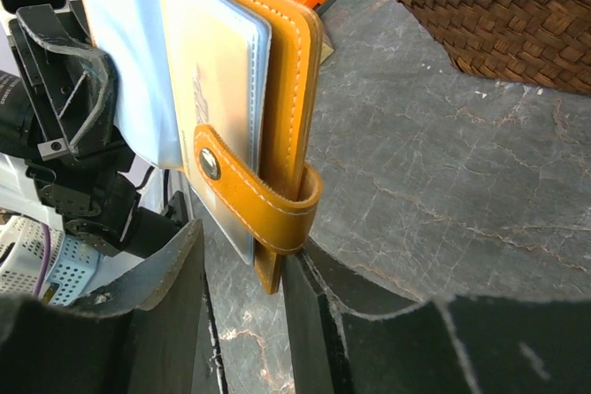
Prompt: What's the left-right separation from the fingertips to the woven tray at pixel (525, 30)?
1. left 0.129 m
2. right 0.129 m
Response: 2

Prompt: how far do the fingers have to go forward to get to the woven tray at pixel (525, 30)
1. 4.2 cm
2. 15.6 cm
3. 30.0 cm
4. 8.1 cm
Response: 4

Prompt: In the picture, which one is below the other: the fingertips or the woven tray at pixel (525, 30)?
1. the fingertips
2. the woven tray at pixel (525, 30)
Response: 1

